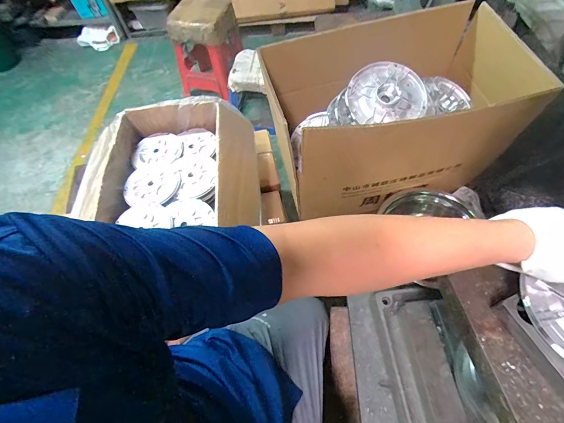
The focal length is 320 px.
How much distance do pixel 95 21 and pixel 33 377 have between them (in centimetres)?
270.3

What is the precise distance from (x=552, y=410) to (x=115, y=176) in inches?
32.10

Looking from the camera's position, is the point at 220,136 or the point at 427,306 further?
the point at 220,136

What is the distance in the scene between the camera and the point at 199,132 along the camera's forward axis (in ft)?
2.89

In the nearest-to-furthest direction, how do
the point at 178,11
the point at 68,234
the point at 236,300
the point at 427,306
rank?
1. the point at 68,234
2. the point at 236,300
3. the point at 427,306
4. the point at 178,11

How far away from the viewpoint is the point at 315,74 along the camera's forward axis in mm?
713

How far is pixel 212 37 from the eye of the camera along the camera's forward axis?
169.1cm

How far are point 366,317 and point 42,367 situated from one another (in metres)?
0.57

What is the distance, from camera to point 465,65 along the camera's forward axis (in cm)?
72.4

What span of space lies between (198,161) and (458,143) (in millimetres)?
587

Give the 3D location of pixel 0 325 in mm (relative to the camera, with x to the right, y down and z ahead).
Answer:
(-153, 62, 172)

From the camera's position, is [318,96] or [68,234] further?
[318,96]

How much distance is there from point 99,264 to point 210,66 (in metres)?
1.92

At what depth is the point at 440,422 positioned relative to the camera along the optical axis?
19.09 inches

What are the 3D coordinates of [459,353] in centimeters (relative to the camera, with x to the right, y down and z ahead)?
(29.6, 23.7, 52.6)

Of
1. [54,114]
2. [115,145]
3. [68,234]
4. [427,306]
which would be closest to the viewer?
[68,234]

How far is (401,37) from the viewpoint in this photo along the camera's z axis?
2.231 feet

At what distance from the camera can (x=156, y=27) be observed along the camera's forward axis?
239.9 centimetres

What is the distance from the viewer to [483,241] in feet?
0.98

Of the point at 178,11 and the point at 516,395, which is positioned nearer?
the point at 516,395

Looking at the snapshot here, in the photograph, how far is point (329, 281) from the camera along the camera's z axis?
316 millimetres

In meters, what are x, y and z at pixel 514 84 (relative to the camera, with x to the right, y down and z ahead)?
(0.454, -0.247, 0.614)

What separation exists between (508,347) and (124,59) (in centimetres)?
282.3
